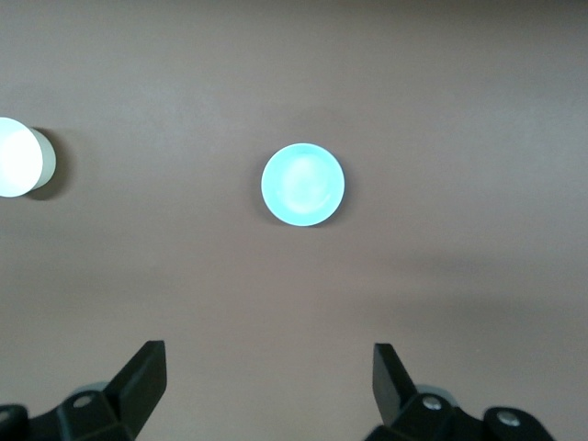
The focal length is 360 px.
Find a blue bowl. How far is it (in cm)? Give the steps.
Position in the image: (302, 185)
Opposite edges: (261, 185), (344, 185)
Size in the image = 344 - 261 = 83 px
Physical size ≈ 12.5 cm
Distance = focal length × physical size / size in the image = 360 × 12.5 / 83 = 54.2 cm
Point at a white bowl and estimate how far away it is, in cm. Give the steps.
Position in the image: (20, 157)
Opposite edges: (28, 127), (28, 192)
Size in the image = 192 - 127 = 65 px
Physical size ≈ 9.8 cm
Distance = focal length × physical size / size in the image = 360 × 9.8 / 65 = 54.3 cm
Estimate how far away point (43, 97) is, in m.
0.568
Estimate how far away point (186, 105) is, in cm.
55.5
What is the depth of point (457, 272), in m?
0.562
